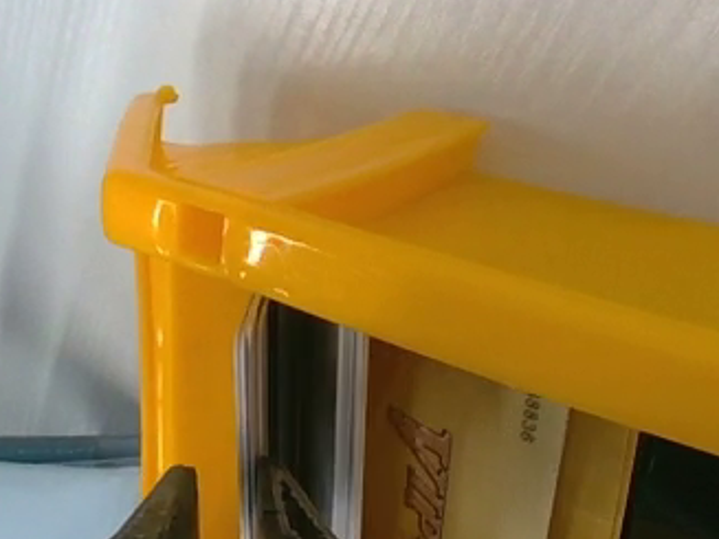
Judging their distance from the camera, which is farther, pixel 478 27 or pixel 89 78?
pixel 89 78

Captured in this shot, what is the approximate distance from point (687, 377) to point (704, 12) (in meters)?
0.082

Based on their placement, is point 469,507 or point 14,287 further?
point 14,287

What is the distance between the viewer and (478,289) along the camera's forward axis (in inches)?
3.60

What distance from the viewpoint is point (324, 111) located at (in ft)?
0.600

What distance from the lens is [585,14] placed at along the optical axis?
153mm

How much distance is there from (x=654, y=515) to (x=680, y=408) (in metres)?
0.088

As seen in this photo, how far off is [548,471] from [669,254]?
3.7 cm

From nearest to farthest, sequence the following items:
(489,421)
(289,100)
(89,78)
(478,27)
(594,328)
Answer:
(594,328), (489,421), (478,27), (289,100), (89,78)

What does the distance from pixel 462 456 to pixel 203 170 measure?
0.063m

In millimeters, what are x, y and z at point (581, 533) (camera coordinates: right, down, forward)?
(37, 44, 145)

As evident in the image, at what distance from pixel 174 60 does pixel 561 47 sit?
0.087 m

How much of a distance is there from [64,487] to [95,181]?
0.279ft

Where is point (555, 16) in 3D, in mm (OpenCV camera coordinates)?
(32, -42, 156)

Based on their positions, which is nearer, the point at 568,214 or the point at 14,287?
the point at 568,214

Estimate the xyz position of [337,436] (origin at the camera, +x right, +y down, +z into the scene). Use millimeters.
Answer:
(-4, 27, 139)

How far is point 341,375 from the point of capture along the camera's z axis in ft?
0.445

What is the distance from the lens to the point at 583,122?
0.158m

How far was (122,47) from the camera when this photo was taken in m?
0.204

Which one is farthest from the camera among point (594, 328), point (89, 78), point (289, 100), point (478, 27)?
point (89, 78)

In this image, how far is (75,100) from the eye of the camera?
0.217 m

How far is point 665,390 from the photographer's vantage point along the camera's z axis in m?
0.085

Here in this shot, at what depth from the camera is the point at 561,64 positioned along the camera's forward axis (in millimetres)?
157
